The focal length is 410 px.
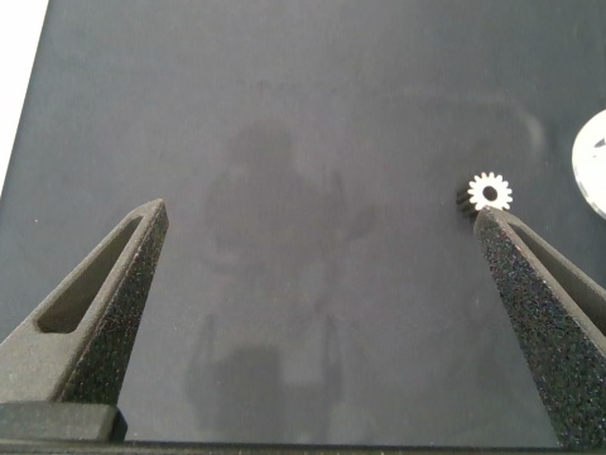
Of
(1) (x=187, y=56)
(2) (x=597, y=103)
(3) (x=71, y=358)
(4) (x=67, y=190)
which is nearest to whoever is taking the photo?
(3) (x=71, y=358)

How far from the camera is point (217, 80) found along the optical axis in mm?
411

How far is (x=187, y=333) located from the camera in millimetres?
352

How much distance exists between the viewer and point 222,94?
16.05 inches

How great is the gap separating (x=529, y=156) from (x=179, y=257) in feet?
1.194

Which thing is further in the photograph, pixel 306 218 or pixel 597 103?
pixel 597 103

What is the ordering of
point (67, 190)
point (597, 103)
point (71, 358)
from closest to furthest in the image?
point (71, 358) < point (67, 190) < point (597, 103)

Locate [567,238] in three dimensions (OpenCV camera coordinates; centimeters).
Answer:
(26.0, 1.1, 41.1)

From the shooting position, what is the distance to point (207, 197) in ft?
1.253

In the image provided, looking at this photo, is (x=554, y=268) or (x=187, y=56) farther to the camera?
(x=187, y=56)

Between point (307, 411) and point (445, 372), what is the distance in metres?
0.127

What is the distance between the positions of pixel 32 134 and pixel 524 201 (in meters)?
0.483

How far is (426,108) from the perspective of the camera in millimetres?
429

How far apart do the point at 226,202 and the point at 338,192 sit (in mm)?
108

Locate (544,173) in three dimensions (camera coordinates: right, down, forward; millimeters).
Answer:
(246, -55, 425)

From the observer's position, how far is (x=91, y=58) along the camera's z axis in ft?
1.314

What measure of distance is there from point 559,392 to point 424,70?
1.355 ft

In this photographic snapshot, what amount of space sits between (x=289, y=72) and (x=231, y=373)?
298 millimetres

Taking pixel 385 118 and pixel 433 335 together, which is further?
pixel 385 118

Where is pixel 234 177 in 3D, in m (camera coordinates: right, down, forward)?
(-0.066, -0.048, 0.389)

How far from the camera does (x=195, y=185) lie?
383 mm

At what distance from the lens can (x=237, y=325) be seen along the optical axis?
1.176ft

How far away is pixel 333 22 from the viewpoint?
44.2 centimetres
